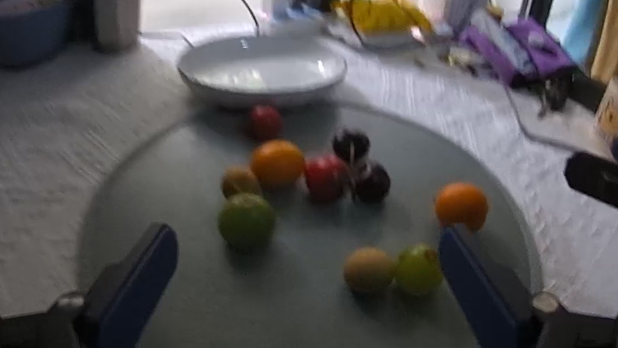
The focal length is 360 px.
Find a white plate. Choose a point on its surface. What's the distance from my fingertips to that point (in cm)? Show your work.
Where the fingertips would meet: pixel (304, 225), depth: about 13.1 cm
White plate: pixel (238, 71), depth: about 38.8 cm
Forward = object depth - fingertip depth = 38.8 - 13.1 = 25.7 cm
Right of the fingertips: about -7.4 cm
Down from the fingertips: about -10.3 cm
Total distance = sqrt(forward^2 + right^2 + down^2) = sqrt(25.7^2 + (-7.4)^2 + (-10.3)^2) = 28.7 cm
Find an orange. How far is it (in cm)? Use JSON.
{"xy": [460, 202], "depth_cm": 20.7}
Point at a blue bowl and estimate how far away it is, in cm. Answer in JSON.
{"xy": [22, 26], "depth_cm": 31.6}
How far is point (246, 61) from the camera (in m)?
0.413
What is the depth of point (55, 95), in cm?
31.5
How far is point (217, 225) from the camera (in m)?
0.209
